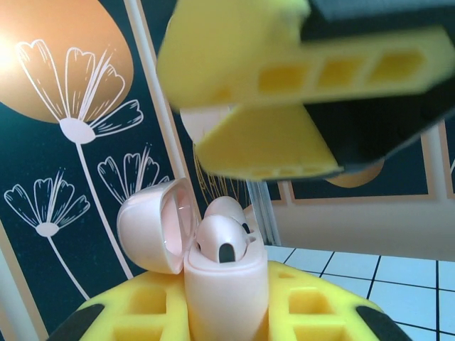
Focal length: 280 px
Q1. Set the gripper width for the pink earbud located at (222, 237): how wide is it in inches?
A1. About 0.5 inches

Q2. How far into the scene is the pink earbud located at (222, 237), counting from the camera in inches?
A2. About 2.5 inches

